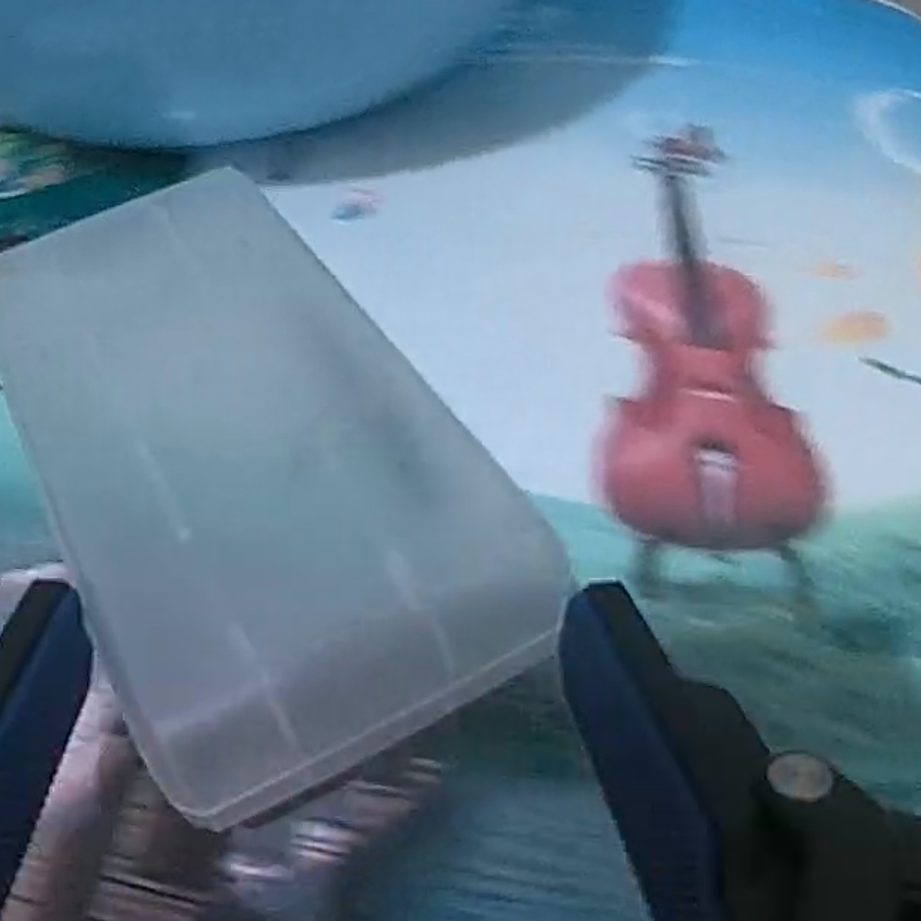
How wide is the frosted translucent rectangular plastic lid at (301, 556) where the fingers would close on it? -> About 57 millimetres
From this vantage point, how far off is the frosted translucent rectangular plastic lid at (301, 556)? -> About 114 millimetres
